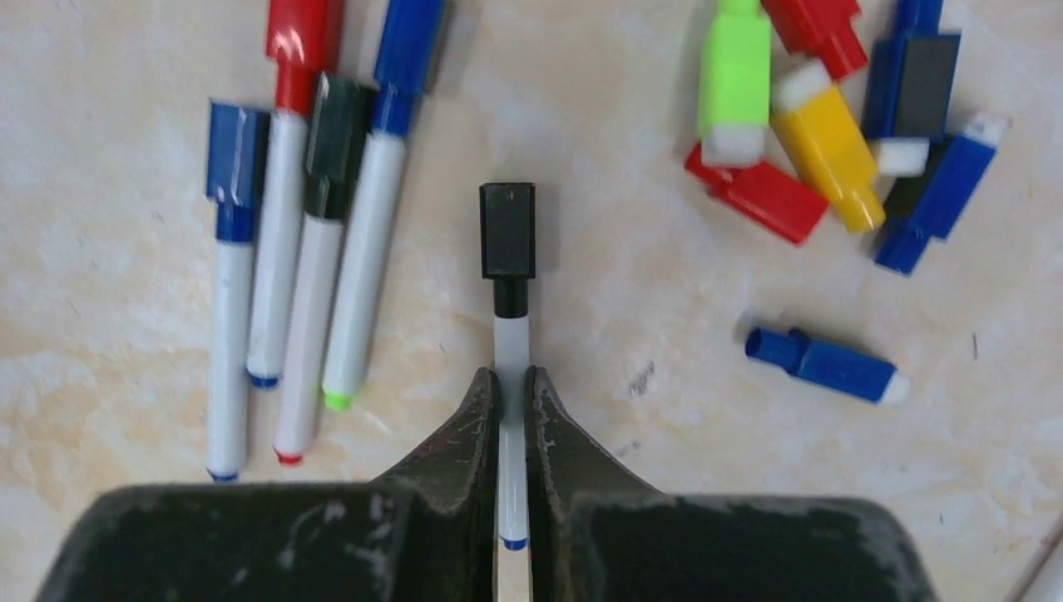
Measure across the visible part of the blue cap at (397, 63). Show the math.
Physical size ≈ 1.2 cm
Edges: (378, 59), (430, 70)
Apparent size = √((430 - 378)² + (70 - 59)²) = 53 px
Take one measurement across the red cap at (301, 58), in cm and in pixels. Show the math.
Physical size ≈ 1.4 cm
Edges: (271, 58), (337, 58)
Apparent size = 337 - 271 = 66 px
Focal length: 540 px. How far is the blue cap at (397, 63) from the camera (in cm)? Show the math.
Distance from the camera = focal length × physical size / apparent size = 540 × 1.2 / 53 = 12.2 cm
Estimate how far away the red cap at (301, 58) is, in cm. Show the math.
Distance from the camera = focal length × physical size / apparent size = 540 × 1.4 / 66 = 11.5 cm
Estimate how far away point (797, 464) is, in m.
0.157
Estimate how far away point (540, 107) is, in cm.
13.3
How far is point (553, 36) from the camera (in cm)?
12.8
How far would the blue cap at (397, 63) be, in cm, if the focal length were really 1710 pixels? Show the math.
Distance from the camera = focal length × physical size / apparent size = 1710 × 1.2 / 53 = 38.7 cm
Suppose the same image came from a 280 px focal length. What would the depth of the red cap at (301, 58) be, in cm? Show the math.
Distance from the camera = focal length × physical size / apparent size = 280 × 1.4 / 66 = 5.9 cm
